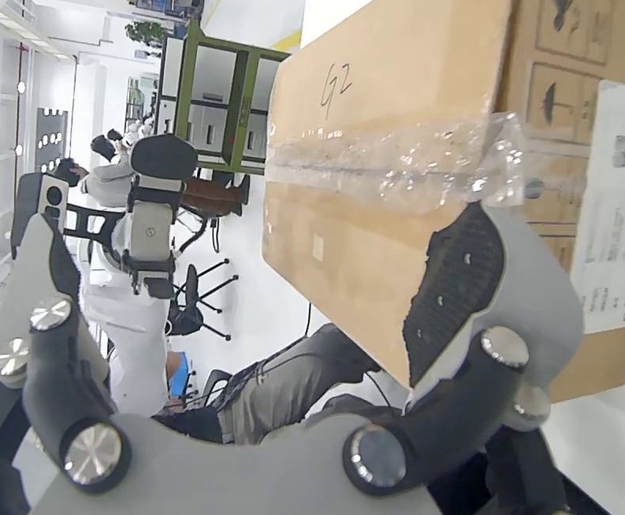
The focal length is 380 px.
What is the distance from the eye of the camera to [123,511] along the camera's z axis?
0.179ft

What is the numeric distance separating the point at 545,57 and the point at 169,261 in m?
0.317

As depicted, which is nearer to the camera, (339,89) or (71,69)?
(339,89)

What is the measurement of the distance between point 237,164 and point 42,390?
207.4 cm

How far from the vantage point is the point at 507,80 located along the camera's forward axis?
165 mm

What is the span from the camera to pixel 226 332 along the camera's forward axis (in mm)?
3693

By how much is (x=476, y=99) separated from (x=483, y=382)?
0.146 m

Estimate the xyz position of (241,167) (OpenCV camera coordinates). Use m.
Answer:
(-0.394, -0.498, 2.024)

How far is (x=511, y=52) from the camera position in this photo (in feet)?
0.532

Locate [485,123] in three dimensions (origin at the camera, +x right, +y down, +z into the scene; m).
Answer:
(0.078, -0.061, 0.171)

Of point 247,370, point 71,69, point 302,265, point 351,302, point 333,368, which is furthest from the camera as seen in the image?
point 71,69

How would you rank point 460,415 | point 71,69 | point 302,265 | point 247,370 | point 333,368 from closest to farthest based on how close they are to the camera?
point 460,415, point 302,265, point 333,368, point 247,370, point 71,69

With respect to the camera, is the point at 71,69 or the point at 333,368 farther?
the point at 71,69

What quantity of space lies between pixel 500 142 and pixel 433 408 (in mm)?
138

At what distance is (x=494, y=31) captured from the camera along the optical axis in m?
0.163

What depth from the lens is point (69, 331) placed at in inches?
3.00

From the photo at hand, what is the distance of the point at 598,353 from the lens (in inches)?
9.55

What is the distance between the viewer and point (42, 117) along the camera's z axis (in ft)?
19.011

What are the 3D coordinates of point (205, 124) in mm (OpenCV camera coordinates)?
(-607, -754, 2004)

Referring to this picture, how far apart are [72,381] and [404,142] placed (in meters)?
0.204

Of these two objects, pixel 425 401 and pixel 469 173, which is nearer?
pixel 425 401

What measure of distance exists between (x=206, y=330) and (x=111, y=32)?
526.9cm

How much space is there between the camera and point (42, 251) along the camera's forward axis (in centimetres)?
9.0
